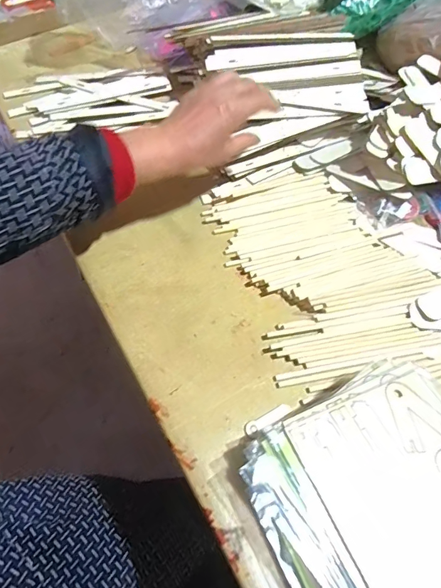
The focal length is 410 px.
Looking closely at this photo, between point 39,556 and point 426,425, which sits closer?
point 426,425

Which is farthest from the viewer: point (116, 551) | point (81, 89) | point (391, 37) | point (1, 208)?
point (391, 37)

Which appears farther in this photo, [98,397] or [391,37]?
[98,397]

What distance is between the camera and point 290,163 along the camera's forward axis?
0.54 meters

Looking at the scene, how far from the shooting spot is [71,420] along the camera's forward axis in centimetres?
102.5

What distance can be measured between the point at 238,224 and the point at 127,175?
6.22 inches

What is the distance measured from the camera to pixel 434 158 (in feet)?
1.66

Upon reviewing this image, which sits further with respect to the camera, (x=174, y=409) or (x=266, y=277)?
(x=266, y=277)

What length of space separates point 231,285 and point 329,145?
0.840ft

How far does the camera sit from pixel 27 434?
39.27 inches

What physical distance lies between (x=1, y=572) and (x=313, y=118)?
1.946ft

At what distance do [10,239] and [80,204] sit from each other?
6.5 centimetres

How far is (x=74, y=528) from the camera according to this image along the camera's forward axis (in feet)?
1.41

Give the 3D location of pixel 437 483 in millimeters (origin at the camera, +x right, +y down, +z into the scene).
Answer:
(150, 131, 318)

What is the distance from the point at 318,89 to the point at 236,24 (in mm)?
154

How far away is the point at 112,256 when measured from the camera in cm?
43.6

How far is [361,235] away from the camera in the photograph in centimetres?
48.8

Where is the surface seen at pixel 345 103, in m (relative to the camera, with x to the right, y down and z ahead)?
(0.158, -0.246, 0.529)

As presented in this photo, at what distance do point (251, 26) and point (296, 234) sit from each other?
32.2 cm

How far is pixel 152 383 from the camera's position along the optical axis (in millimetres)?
369

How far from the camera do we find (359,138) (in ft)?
1.82

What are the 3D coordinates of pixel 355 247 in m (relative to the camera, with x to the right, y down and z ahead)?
(0.149, -0.054, 0.477)

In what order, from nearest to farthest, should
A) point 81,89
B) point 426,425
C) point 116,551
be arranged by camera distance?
point 426,425
point 116,551
point 81,89
